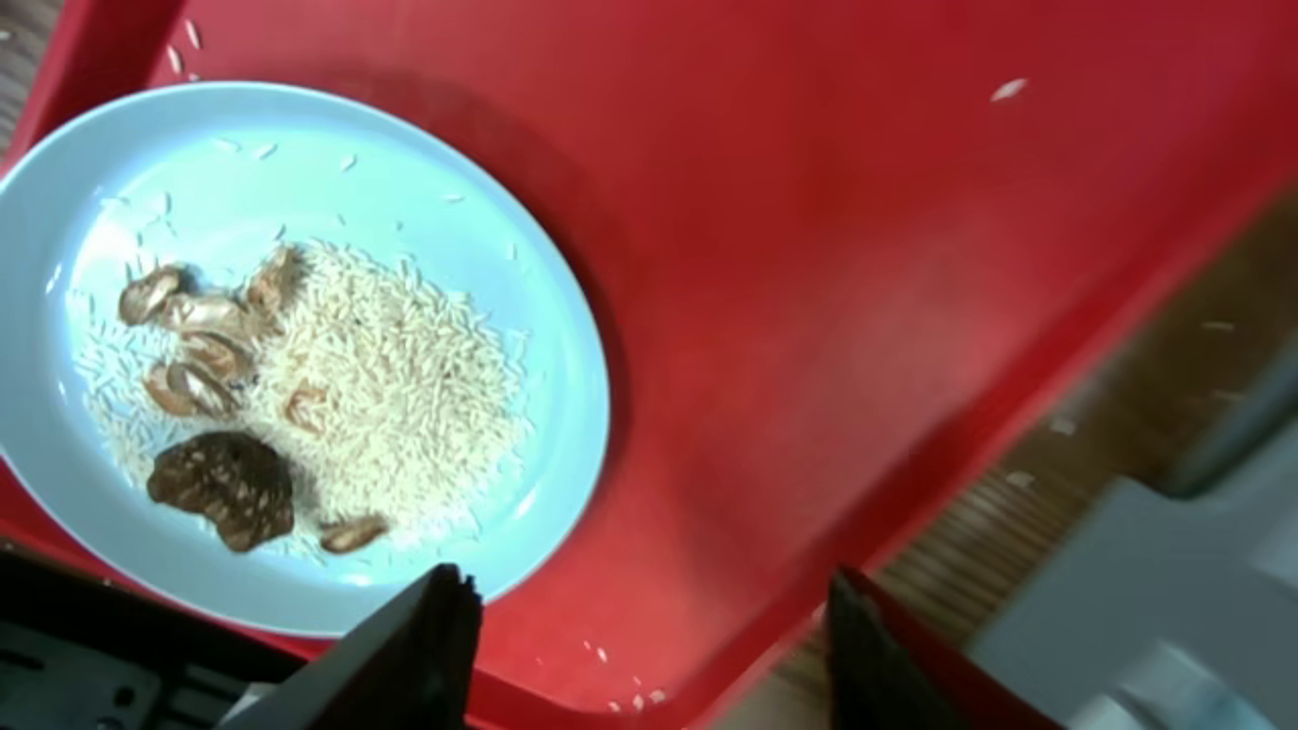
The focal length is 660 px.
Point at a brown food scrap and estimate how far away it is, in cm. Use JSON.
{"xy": [218, 477], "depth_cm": 19.7}
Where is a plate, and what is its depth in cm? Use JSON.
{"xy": [199, 171], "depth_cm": 18.3}
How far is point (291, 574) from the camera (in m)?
0.235
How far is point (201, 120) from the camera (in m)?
0.176
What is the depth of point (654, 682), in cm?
28.7
